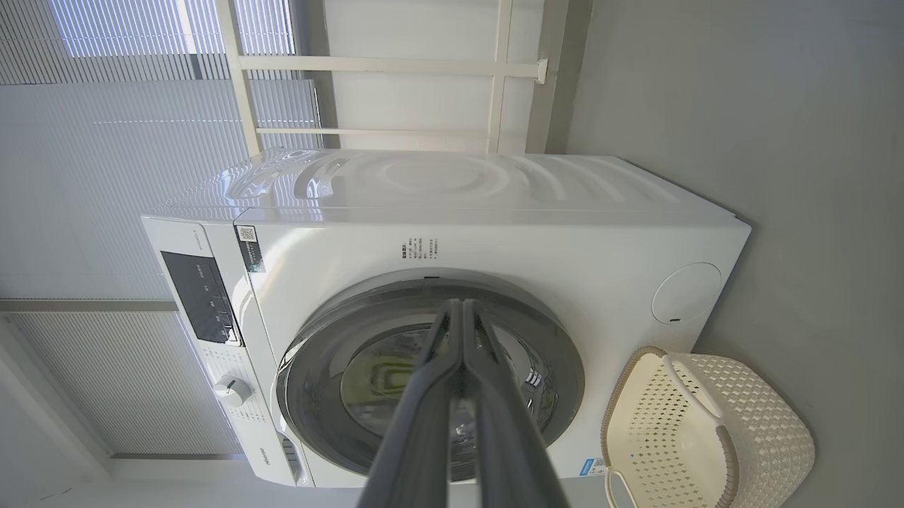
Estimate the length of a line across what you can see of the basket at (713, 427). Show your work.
Physical size ≈ 29.3 cm
Endpoints: (602, 427), (806, 427)
Apparent size = 806 - 602 = 204 px
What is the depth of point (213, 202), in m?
0.443
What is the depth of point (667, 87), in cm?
61.0
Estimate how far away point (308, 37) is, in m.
0.970
